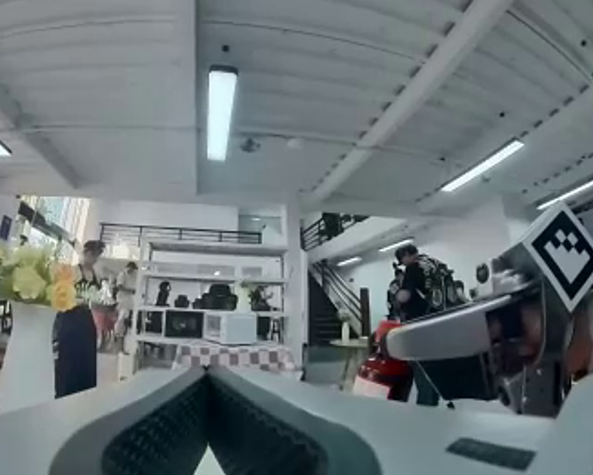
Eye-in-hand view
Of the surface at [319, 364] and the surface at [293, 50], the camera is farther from the surface at [319, 364].
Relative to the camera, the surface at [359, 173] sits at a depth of 4.10 m.
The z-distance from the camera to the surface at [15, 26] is 0.99 m.
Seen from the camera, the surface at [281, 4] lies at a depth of 1.54 m.
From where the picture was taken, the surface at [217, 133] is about 2.28 m away.
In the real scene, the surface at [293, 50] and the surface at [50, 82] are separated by 2.23 m, point to point.
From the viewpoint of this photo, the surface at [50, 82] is 1.61 m away.
